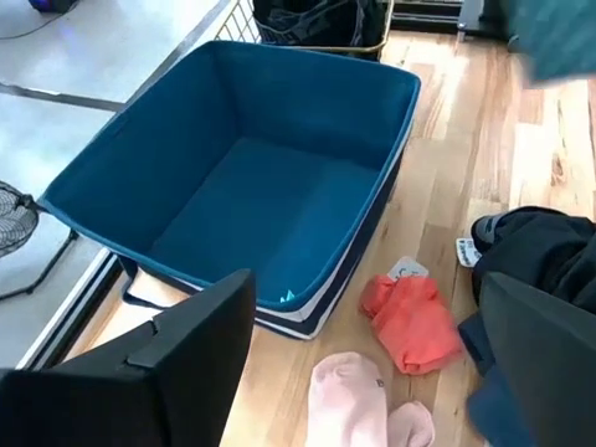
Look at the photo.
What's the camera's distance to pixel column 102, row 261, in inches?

19.2 inches

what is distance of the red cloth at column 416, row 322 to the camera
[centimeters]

34.9 centimeters

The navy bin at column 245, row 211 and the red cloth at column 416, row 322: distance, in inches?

10.2 inches

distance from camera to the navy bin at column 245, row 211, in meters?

0.514 meters

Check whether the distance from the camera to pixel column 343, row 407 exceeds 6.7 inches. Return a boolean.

true

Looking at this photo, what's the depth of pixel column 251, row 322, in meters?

0.104 meters

